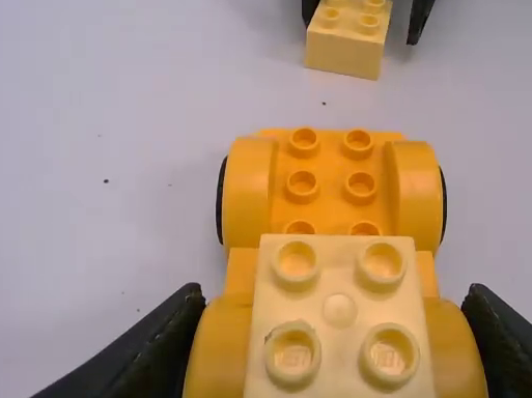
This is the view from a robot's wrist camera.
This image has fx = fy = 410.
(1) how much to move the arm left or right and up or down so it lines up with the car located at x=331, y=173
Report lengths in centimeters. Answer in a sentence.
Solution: In the wrist camera view, aligning the jaws with the car located at x=331, y=173 takes a move of 0.1 cm to the right and 1.8 cm up.
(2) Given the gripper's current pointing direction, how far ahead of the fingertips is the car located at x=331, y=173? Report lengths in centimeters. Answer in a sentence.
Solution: Along the gripper's pointing direction, the car located at x=331, y=173 lies ahead of the fingertips by 3.4 cm.
